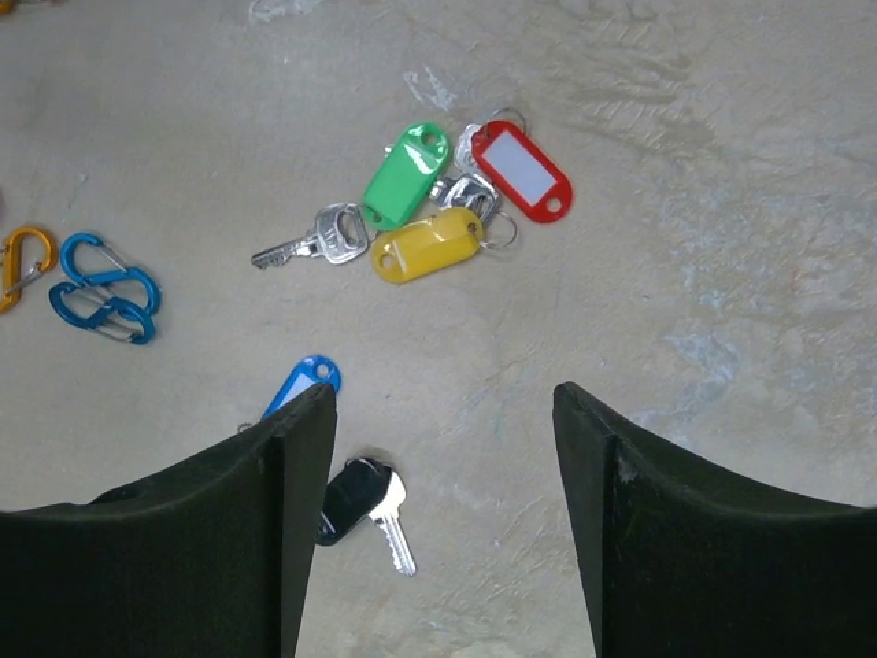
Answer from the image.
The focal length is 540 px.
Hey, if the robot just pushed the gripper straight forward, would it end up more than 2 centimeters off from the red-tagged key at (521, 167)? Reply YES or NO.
YES
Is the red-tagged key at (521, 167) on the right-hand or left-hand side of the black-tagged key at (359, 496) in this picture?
right
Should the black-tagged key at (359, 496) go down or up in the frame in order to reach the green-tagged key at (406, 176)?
up
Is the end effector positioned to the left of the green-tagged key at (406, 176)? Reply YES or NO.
NO
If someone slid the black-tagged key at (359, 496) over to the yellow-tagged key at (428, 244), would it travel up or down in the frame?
up
